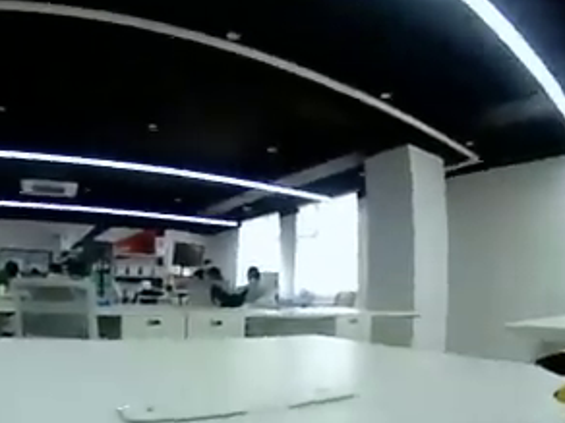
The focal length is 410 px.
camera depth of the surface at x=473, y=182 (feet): 17
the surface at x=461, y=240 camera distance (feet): 17
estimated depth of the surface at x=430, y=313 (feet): 14
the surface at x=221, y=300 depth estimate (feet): 11
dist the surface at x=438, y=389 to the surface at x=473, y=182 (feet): 18
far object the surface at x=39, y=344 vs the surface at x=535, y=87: surface at x=535, y=87
